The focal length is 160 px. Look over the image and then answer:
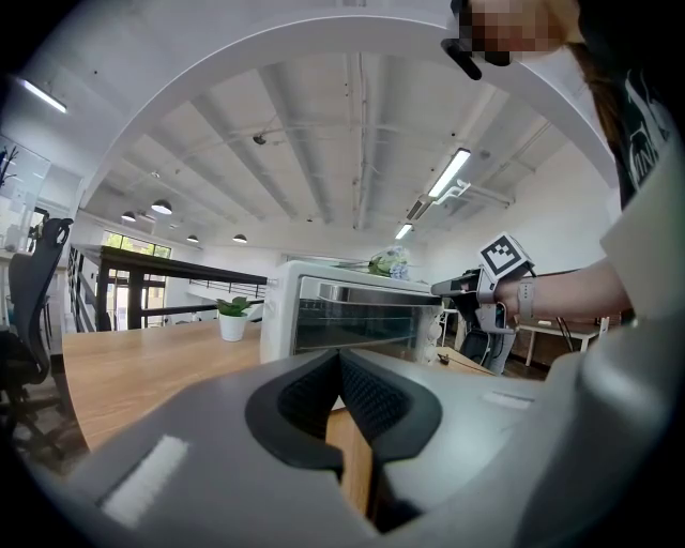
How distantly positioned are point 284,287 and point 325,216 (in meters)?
6.103

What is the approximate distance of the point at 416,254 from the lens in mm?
6067

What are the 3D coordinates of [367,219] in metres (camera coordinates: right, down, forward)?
(1.112, -1.904, 5.754)

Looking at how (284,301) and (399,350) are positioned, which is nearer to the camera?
(284,301)

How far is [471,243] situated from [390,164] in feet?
9.626

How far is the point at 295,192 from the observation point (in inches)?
183.39

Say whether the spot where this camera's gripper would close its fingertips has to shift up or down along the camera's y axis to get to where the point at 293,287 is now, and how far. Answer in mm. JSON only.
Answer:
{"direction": "up", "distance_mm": 32}

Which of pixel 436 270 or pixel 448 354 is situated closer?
pixel 448 354

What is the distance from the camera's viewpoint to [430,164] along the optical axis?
2565 mm

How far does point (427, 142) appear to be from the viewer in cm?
210.6

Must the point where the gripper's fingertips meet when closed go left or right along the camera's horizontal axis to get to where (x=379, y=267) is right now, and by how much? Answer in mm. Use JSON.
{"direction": "right", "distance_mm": 95}

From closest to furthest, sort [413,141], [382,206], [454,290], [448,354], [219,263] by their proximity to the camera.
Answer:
1. [454,290]
2. [448,354]
3. [413,141]
4. [382,206]
5. [219,263]

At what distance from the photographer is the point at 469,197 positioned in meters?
2.792

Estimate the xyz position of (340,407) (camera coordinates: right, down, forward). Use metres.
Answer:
(0.006, 0.256, 0.250)

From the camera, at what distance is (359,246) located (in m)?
6.346

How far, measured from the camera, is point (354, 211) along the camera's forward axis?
5.043 metres

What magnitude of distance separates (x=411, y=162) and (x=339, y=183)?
1907mm

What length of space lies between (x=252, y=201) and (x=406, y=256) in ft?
20.460

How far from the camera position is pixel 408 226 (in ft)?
13.960

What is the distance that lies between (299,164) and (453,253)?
4.879 metres

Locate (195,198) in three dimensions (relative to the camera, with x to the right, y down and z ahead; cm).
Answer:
(-499.4, -256.5, 429.1)

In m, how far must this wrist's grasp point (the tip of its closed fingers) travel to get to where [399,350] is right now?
0.321

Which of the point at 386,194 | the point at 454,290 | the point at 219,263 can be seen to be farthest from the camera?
the point at 219,263

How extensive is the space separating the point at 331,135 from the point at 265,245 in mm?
5101

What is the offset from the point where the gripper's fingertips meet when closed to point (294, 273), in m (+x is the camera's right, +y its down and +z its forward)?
(-0.066, -0.051, 0.105)

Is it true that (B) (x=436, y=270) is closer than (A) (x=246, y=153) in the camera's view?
No

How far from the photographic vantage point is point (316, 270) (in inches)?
9.15
